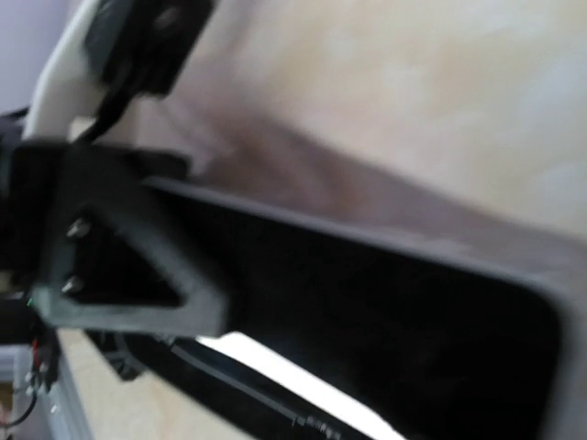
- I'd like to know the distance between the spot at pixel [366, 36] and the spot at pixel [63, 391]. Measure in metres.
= 0.462
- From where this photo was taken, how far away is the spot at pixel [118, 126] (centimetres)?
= 18.8
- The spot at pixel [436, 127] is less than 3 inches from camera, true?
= nope
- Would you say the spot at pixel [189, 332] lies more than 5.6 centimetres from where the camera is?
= yep
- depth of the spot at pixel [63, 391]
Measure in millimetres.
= 443
